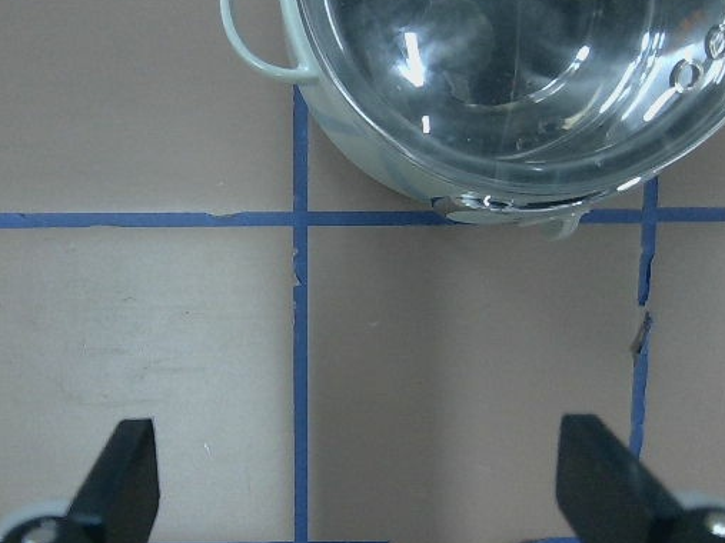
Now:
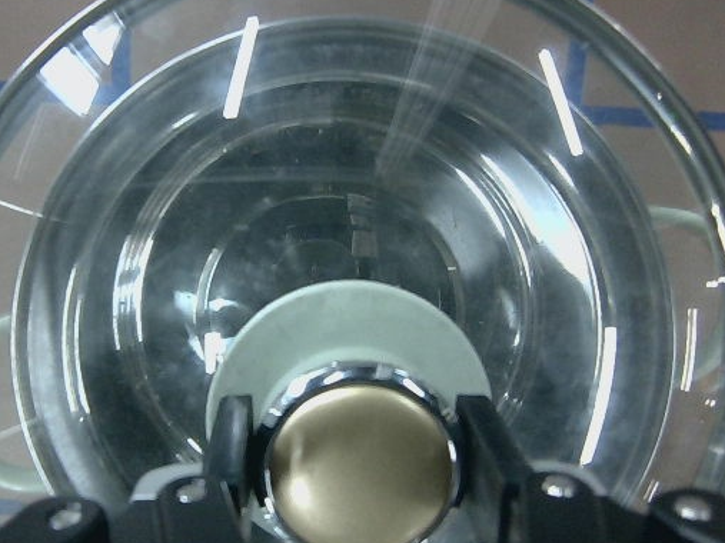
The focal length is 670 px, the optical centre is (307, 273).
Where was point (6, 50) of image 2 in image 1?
out of view
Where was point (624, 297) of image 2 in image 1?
out of view
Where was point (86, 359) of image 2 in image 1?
out of view
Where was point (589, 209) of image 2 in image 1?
out of view
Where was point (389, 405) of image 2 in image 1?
out of view
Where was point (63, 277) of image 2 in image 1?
out of view
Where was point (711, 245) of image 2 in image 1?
out of view
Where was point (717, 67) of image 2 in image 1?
out of view
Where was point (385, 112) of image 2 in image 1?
out of view
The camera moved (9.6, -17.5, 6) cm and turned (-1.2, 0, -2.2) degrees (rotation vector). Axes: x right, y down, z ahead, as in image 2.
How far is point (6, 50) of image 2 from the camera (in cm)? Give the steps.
Match in image 1: out of view, so can't triangulate
Depth ≈ 35.7 cm
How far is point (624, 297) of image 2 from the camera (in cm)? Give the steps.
Match in image 1: out of view, so can't triangulate
Depth ≈ 19.9 cm
